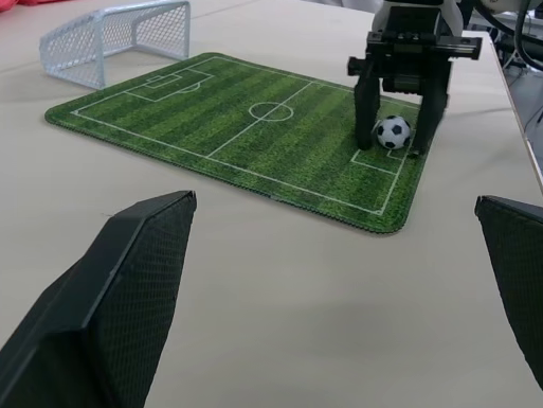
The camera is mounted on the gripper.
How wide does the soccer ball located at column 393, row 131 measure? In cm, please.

2 centimetres

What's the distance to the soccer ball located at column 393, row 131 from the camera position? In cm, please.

28 centimetres

